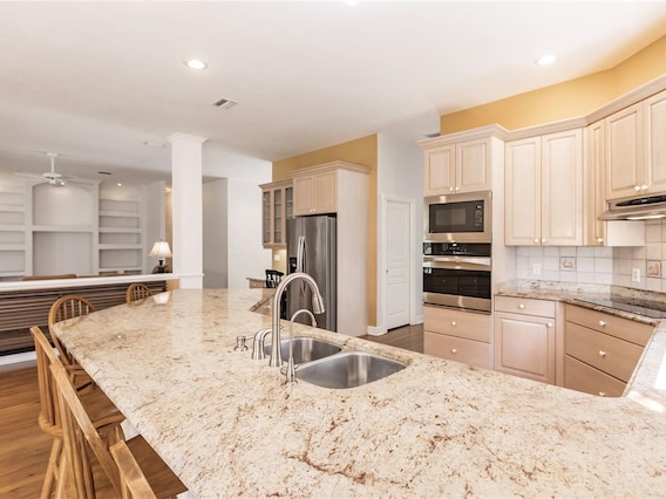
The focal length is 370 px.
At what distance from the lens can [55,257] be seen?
8.24 m

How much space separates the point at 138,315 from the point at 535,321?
286cm

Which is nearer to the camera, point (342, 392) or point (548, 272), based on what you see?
point (342, 392)

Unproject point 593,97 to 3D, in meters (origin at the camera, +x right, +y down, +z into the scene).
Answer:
(2.27, -1.32, 3.17)

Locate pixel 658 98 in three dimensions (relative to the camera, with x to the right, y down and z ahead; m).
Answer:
(2.01, -0.93, 2.24)

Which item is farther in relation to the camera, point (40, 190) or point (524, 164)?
point (40, 190)

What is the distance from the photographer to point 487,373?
3.98 feet

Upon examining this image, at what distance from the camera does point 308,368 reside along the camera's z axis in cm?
140

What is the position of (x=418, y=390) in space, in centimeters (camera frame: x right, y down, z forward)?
(25, 41, 107)

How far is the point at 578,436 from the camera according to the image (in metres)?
0.80

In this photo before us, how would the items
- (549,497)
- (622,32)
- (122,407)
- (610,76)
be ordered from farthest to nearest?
(610,76) → (622,32) → (122,407) → (549,497)

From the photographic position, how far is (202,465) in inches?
29.2

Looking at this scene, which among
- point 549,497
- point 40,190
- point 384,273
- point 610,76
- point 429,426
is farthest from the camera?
point 40,190

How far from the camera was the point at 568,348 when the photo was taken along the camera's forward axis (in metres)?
2.74

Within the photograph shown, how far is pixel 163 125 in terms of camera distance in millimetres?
4648

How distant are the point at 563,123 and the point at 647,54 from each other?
0.70 meters

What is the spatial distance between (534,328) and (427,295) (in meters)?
0.99

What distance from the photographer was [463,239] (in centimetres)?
337

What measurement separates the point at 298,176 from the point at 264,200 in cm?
135

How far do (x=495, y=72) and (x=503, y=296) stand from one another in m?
1.94

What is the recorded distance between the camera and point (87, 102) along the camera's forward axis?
3920mm

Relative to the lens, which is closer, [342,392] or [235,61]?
[342,392]

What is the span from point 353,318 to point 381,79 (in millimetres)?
2959
